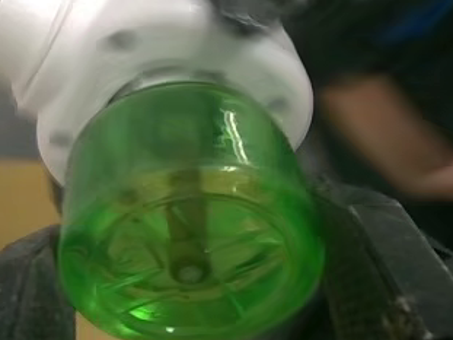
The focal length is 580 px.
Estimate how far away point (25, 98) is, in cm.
11.7
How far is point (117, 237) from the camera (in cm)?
9.1
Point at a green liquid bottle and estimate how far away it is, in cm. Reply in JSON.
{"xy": [190, 247], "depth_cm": 9.4}
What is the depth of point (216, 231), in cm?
9.2
